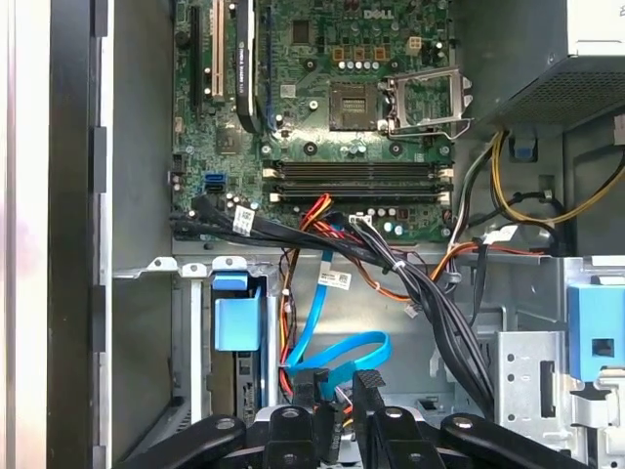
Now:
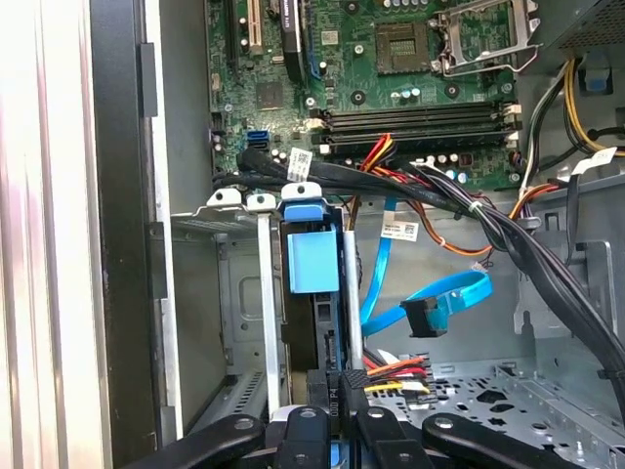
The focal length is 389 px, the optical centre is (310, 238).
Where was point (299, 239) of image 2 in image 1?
[225, 305]
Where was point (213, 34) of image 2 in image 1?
[179, 79]
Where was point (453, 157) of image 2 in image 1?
[391, 211]
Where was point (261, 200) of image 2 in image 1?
[194, 269]
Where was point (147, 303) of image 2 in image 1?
[87, 356]
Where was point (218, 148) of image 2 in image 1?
[177, 187]
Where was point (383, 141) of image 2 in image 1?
[322, 200]
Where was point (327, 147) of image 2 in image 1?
[276, 196]
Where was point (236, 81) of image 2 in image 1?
[198, 125]
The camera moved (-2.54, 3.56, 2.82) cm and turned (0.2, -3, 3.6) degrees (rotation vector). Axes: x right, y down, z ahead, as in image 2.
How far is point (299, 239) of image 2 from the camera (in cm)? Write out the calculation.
Same point in image 1: (225, 305)
Lens distortion: small
Corrected for the turn = (225, 305) rotated by (-0.2, 3, -3.6) degrees = (250, 310)
Parallax in y = 310 − 239 = 71 px
Pixels from centre = 310 − 238 = 72 px
Depth = (focal length × move down − pixels from centre × move ahead) ÷ parallax = (389 × 3.56 − 72 × 2.82) ÷ 71 = (1384.84 − 203.04) ÷ 71 = 1181.8 ÷ 71 = 16.6 cm
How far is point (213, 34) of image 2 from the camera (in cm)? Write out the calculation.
Same point in image 1: (179, 79)
Lens distortion: small
Corrected for the turn = (179, 79) rotated by (-0.2, 3, -3.6) degrees = (192, 91)
Parallax in y = 91 − 34 = 57 px
Pixels from centre = 91 − 238 = -147 px
Depth = (focal length × move down − pixels from centre × move ahead) ÷ parallax = (389 × 3.56 − (-147) × 2.82) ÷ 57 = (1384.84 − (-414.54)) ÷ 57 = 1799.38 ÷ 57 = 31.6 cm
